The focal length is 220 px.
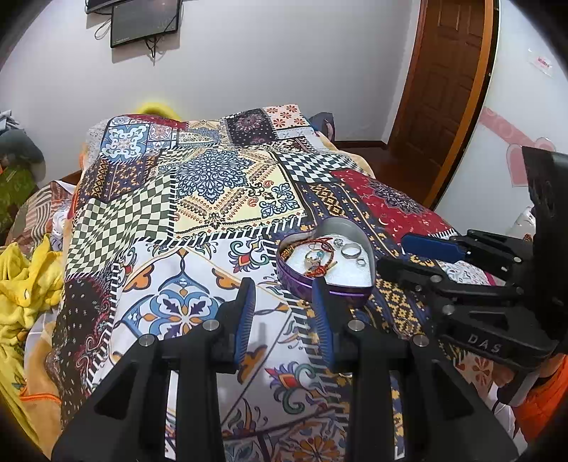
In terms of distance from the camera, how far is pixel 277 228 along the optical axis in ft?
0.89

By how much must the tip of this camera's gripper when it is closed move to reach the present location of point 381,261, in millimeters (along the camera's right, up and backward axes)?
(70, 11, -15)

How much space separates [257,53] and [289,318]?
1448 millimetres

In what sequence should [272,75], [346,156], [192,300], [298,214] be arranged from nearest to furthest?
[192,300], [298,214], [346,156], [272,75]

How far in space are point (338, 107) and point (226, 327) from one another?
185.5 centimetres

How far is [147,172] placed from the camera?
1.235ft

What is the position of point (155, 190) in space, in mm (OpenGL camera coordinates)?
(-200, 59, -290)

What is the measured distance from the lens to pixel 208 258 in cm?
22.7

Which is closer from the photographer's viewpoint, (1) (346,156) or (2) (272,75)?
(1) (346,156)

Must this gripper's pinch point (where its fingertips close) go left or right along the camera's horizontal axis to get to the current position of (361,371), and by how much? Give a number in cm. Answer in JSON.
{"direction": "right", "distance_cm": 2.4}

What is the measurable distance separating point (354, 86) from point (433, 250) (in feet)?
5.96

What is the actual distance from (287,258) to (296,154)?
258mm

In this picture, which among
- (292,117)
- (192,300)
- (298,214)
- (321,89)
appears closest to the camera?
(192,300)

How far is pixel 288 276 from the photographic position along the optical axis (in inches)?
7.76

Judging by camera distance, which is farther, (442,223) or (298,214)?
(442,223)

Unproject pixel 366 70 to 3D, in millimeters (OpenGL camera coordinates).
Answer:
(675, 1306, -1361)

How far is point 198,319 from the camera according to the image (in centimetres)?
16.5

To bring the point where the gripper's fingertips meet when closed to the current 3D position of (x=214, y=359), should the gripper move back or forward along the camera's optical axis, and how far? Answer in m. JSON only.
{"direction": "back", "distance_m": 0.065}

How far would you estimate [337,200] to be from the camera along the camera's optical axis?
30.6 cm

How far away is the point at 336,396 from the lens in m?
0.14

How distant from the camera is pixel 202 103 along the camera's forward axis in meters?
1.13

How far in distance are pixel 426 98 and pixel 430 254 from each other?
1.98 meters

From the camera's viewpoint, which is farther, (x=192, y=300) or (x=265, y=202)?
(x=265, y=202)

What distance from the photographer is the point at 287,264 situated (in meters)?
0.19

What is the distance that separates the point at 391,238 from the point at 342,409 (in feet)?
0.70

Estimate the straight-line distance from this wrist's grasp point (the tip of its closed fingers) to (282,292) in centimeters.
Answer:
8.4

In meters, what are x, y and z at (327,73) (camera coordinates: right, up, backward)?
(0.312, 1.148, -1.291)
